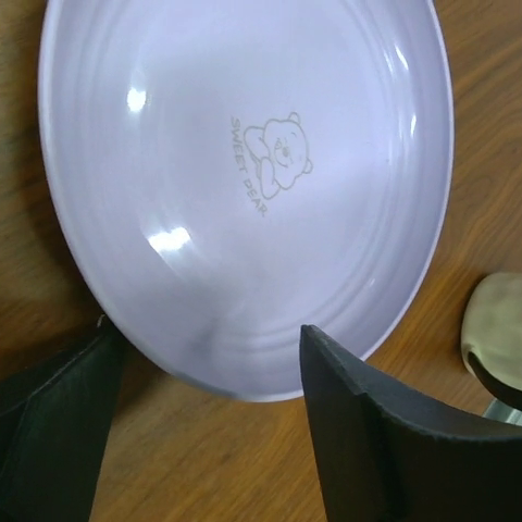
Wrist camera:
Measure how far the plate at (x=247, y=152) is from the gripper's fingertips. 75 millimetres
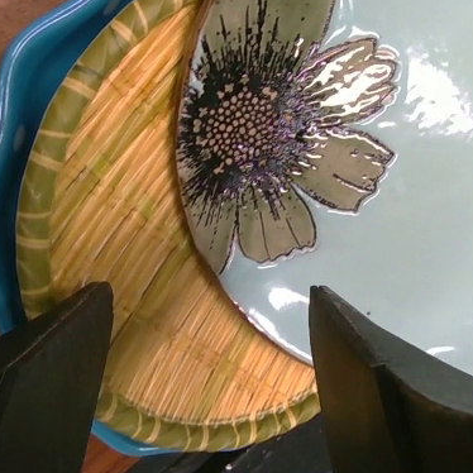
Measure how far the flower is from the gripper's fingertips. 64 millimetres
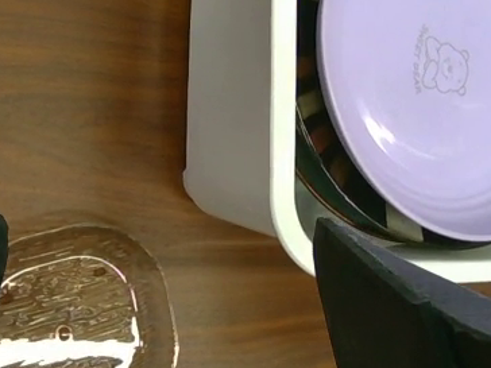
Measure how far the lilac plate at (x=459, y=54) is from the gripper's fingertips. 241 millimetres
